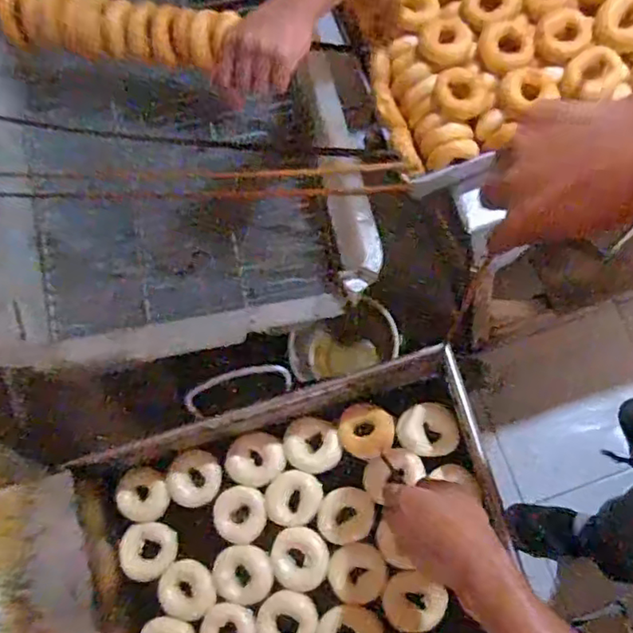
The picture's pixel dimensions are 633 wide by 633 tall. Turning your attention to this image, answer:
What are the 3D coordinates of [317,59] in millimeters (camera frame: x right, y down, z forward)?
(8, -320, 838)

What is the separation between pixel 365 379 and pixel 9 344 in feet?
1.381

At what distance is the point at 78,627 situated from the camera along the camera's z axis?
2.288ft

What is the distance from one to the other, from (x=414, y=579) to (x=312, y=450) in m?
0.200

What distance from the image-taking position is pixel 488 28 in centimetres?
86.1

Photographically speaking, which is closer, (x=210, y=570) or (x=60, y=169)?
(x=210, y=570)

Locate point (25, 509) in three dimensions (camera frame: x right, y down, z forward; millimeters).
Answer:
(-333, 229, 733)

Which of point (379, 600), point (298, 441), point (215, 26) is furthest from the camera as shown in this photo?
point (215, 26)

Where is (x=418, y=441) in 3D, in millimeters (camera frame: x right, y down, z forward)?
(127, 154, 723)

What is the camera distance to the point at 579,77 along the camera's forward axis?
30.93 inches

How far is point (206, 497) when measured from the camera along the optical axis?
757mm

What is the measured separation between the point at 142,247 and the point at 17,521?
393 mm

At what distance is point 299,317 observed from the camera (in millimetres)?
751

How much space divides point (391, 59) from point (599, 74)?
27.6cm

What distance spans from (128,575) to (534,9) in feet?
2.942

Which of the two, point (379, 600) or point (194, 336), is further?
point (194, 336)

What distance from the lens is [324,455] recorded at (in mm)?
744

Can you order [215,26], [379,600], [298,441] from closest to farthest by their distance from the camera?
[379,600] < [298,441] < [215,26]

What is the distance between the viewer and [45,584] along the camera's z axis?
705 millimetres

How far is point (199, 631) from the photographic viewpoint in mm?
710

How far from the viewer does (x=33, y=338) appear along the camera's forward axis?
0.795m

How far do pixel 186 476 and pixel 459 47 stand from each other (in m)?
0.666
